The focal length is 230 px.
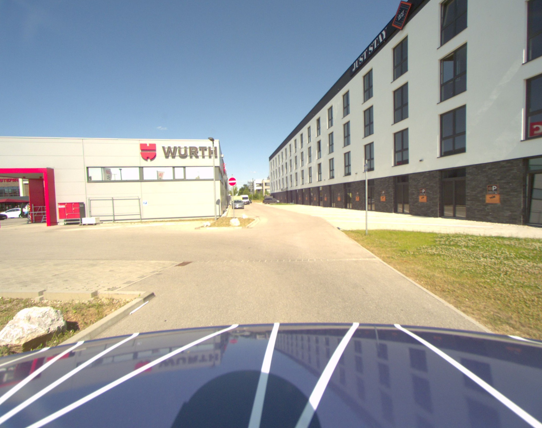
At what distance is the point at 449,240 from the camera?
8171mm

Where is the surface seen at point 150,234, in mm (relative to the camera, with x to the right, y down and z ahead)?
(-6393, 1101, 12736)

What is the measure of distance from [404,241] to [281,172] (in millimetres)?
50928

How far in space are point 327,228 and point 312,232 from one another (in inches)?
47.6

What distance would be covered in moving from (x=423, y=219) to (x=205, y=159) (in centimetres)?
1662

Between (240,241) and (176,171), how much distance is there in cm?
1292

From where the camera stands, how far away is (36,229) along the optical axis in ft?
55.8

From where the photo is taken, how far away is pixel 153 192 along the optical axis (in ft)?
63.6

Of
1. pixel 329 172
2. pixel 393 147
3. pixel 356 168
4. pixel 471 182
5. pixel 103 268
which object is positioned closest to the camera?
pixel 103 268

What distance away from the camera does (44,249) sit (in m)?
10.1

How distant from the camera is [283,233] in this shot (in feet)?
37.0

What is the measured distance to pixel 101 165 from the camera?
1861 centimetres

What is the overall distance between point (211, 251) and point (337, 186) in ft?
71.1

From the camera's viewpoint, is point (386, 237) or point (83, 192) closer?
point (386, 237)

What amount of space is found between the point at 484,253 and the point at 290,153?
45.5 metres

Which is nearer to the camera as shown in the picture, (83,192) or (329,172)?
(83,192)

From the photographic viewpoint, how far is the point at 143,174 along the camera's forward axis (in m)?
19.3

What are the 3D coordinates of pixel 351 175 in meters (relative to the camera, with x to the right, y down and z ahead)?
(8.35, -3.93, 23.84)

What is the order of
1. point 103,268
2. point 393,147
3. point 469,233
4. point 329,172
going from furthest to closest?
point 329,172, point 393,147, point 469,233, point 103,268

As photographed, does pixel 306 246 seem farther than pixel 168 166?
No

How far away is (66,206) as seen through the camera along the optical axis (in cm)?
1789

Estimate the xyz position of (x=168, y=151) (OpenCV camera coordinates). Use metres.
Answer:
(-8.38, -5.07, 19.24)

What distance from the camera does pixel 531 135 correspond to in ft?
31.3
